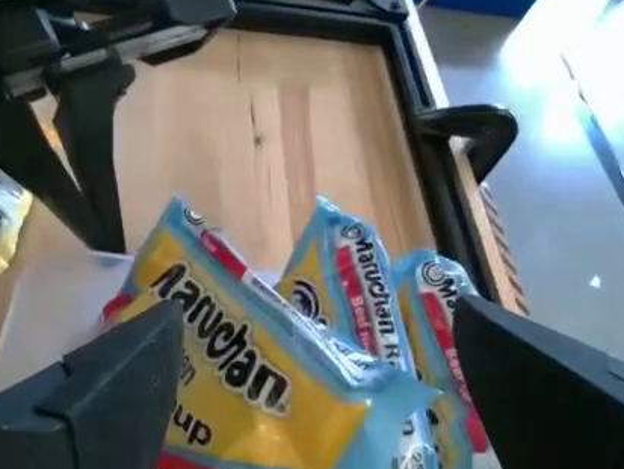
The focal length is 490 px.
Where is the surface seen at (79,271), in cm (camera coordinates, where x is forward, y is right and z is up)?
(25.5, -12.5, -2.0)

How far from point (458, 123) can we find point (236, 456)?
0.905ft

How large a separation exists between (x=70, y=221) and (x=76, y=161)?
0.025 metres

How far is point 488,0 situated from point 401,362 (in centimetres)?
228.7

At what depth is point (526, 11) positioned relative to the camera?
2.164 m

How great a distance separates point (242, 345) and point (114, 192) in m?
0.094

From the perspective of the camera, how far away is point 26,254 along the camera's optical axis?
0.252m

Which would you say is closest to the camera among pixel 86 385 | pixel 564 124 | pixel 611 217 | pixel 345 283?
pixel 86 385

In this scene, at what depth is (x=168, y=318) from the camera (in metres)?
0.090

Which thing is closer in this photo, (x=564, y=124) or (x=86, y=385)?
(x=86, y=385)

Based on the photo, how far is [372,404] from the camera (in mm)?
135

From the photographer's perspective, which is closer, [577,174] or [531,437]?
[531,437]

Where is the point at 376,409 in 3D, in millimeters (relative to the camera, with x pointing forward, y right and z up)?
(135, 17, -48)

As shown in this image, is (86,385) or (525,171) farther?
(525,171)

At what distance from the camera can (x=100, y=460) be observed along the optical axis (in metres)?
0.065

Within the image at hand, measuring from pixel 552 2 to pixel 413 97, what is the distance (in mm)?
2443

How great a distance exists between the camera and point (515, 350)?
0.085m

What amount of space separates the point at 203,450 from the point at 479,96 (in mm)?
1907

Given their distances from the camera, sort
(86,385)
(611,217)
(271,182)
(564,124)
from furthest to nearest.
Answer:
(564,124), (611,217), (271,182), (86,385)

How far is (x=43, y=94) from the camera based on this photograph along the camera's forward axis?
185 millimetres

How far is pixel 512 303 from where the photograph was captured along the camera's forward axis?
0.302 meters

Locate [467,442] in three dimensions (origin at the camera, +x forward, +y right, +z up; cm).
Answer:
(15.0, 4.6, -6.2)

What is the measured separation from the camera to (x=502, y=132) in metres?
0.359
